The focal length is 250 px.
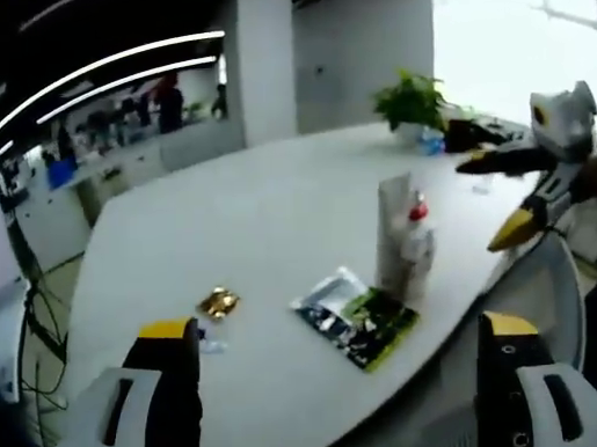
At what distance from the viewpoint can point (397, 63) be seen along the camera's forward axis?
6.543ft

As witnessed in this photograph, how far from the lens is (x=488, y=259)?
14.18 inches

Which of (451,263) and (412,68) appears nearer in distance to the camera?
(451,263)

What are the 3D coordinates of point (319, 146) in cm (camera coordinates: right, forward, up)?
(9.5, 112.6, 36.5)

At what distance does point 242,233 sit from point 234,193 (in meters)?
0.238

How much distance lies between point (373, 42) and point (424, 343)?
285.7 centimetres

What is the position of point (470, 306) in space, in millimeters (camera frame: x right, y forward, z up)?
(256, 293, -131)

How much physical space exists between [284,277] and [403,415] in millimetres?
286

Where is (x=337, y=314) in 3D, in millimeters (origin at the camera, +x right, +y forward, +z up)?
(53, 330, -130)

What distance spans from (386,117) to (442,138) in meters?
0.271

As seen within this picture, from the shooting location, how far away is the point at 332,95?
2.866 meters

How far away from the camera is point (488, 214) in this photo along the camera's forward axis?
488mm

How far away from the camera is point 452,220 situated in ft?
1.607

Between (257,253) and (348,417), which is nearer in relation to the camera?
(348,417)

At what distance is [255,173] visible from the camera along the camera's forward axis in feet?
2.887

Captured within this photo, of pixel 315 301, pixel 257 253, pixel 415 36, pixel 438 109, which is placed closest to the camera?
pixel 315 301

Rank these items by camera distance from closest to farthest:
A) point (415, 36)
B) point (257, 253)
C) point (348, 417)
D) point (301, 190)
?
point (348, 417) < point (257, 253) < point (301, 190) < point (415, 36)

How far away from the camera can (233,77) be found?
245.0 centimetres

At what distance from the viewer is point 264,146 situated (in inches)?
47.95

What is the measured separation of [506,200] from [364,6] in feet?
8.934

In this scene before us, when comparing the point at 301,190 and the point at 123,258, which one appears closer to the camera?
the point at 123,258

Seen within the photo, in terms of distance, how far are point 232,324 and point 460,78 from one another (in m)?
2.434

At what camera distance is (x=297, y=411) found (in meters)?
0.219
